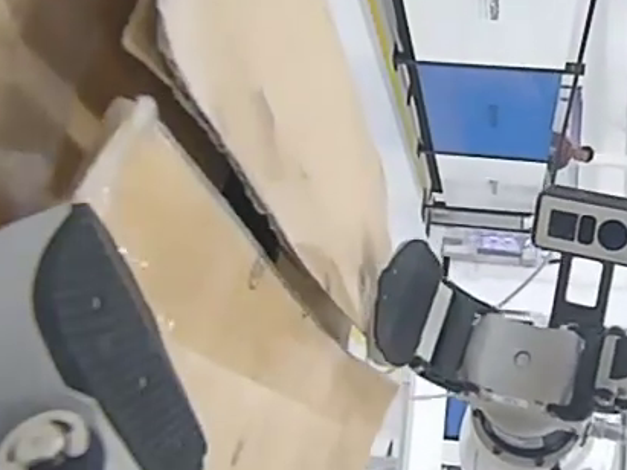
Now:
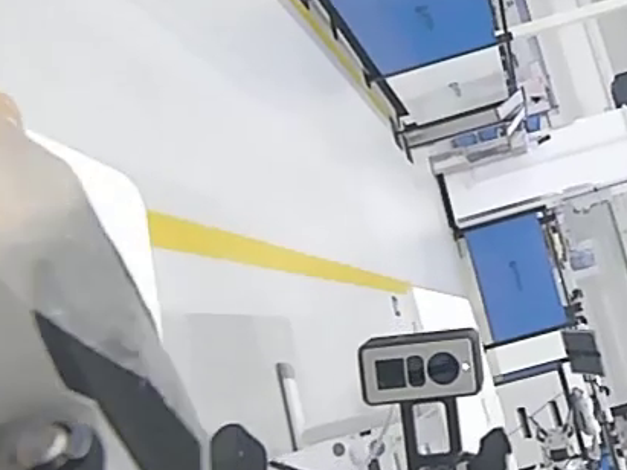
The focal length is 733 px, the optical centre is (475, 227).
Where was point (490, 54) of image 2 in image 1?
[536, 168]
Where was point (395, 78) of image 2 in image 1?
[444, 157]
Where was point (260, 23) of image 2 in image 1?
[354, 70]
